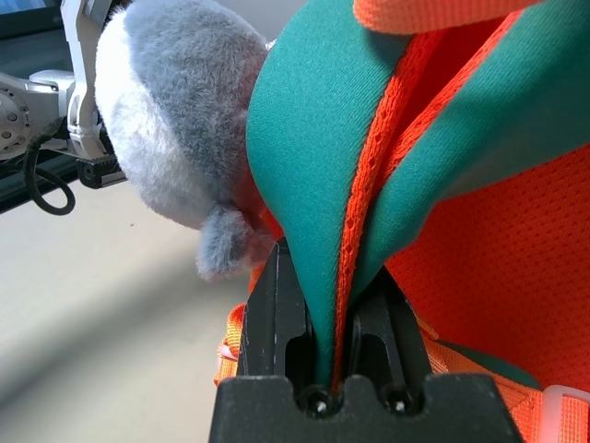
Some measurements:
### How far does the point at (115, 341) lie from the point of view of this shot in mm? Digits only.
317

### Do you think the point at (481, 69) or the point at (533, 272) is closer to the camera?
point at (481, 69)

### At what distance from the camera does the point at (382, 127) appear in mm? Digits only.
73

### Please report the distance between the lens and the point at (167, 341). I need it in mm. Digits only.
308

